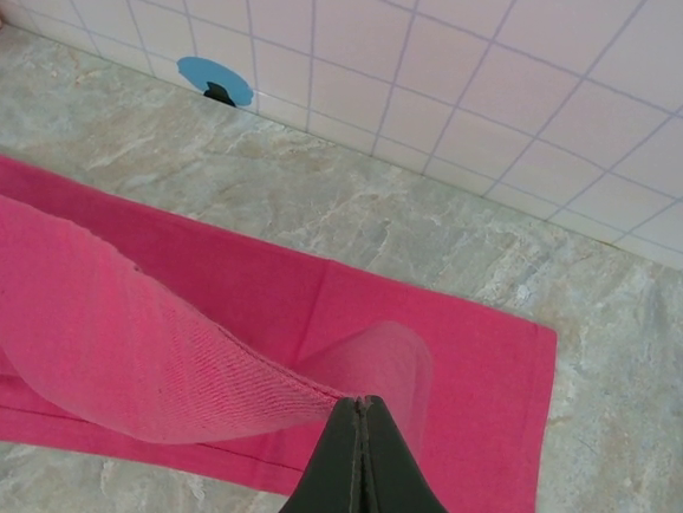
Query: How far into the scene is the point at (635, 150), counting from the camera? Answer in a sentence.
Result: Relative to the camera, the point at (635, 150) sits at a depth of 375mm.
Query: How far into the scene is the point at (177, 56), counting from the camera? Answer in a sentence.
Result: Relative to the camera, the point at (177, 56) sits at a depth of 492mm.
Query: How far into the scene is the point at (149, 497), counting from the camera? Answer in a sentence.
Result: Relative to the camera, the point at (149, 497) sits at a depth of 382mm.
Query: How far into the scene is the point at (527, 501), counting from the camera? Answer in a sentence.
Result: Relative to the camera, the point at (527, 501) sits at a depth of 400mm.
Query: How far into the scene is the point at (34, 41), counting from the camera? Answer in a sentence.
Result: Relative to the camera, the point at (34, 41) sits at a depth of 542mm.
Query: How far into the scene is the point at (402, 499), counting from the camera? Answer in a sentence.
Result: Relative to the camera, the point at (402, 499) sits at a depth of 57mm.
